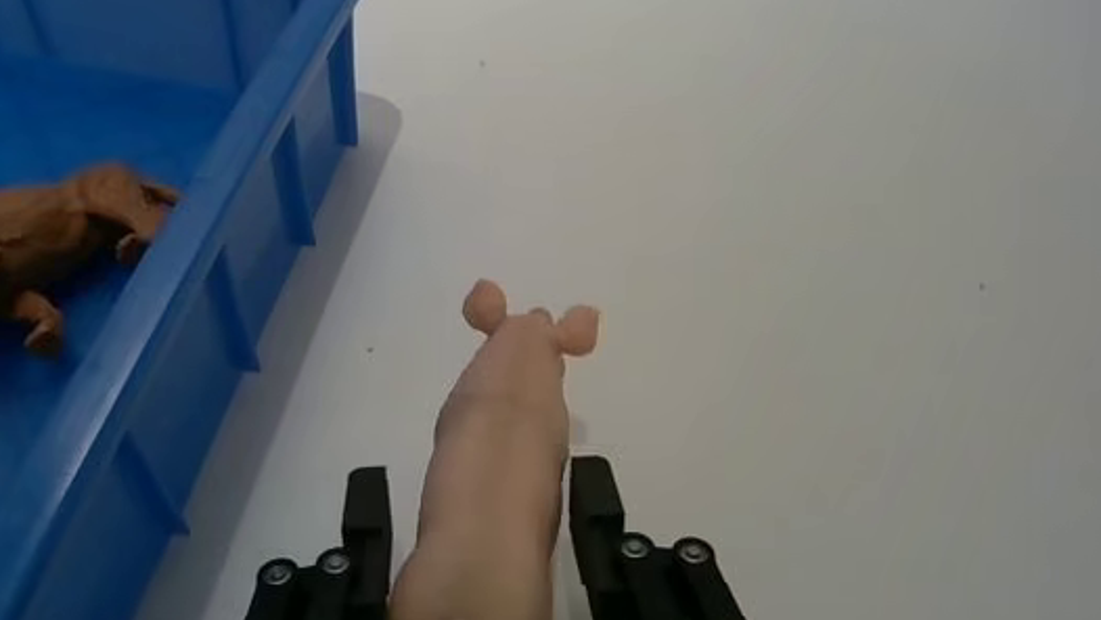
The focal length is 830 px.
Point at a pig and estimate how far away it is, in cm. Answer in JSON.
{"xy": [472, 595], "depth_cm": 14.5}
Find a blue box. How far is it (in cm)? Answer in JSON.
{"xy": [11, 19], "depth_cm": 28.4}
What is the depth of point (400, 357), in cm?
23.3
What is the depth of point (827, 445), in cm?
22.2
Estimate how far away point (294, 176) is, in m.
0.225
